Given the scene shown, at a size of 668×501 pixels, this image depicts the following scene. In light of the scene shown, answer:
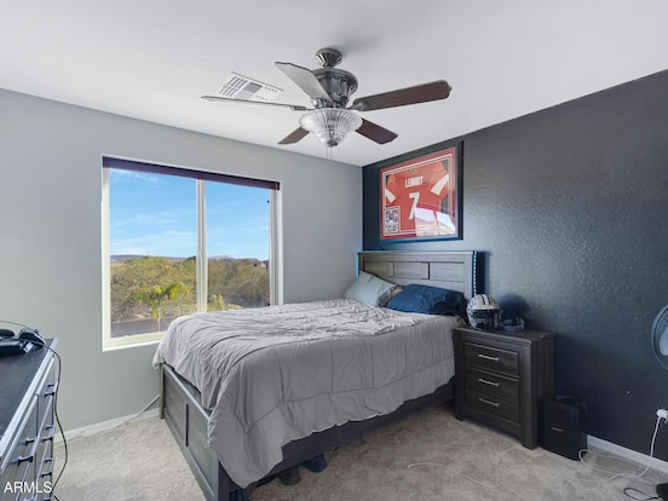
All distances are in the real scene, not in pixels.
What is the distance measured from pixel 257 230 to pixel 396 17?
2.69m

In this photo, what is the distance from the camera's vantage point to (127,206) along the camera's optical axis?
3.21m

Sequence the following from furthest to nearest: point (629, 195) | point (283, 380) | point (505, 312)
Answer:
1. point (505, 312)
2. point (629, 195)
3. point (283, 380)

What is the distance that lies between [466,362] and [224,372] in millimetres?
1937

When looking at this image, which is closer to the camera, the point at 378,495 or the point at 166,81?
the point at 378,495

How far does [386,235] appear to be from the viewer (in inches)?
167

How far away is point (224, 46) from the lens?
2.01 meters

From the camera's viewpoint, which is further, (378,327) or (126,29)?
(378,327)

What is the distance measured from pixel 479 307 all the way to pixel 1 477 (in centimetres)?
272

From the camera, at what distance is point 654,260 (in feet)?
6.91

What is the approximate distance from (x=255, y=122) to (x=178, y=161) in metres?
0.85

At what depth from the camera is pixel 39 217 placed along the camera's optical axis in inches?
106

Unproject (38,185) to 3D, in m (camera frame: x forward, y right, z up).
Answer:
(2.70, -2.23, 0.49)

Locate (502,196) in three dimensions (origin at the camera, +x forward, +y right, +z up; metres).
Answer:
(2.99, 1.55, 0.49)

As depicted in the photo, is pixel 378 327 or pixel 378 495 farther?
pixel 378 327

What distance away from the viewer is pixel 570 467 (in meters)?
2.07

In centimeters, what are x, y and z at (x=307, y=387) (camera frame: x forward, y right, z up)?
(195, -15, -79)

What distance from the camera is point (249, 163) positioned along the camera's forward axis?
12.1ft

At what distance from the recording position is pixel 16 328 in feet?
8.56

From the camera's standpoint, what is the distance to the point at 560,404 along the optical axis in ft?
7.37

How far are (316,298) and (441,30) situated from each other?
3.10 meters

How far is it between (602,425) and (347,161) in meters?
3.63

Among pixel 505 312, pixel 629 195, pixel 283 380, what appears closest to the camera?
pixel 283 380
